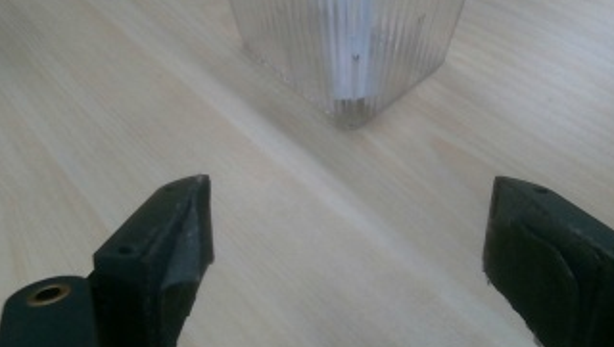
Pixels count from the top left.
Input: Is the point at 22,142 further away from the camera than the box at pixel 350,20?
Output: yep
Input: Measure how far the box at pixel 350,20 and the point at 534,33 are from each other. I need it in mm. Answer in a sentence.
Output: A string stretched from the box at pixel 350,20 to the point at 534,33 would measure 155 mm.
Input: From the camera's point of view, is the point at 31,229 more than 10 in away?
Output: nope
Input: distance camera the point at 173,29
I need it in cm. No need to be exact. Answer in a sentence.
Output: From the viewpoint of this photo, the point at 173,29 is 27 cm away.
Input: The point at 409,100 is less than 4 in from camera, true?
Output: nope
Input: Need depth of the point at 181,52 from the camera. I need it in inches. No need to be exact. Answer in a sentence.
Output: The estimated depth of the point at 181,52 from the camera is 10 in.
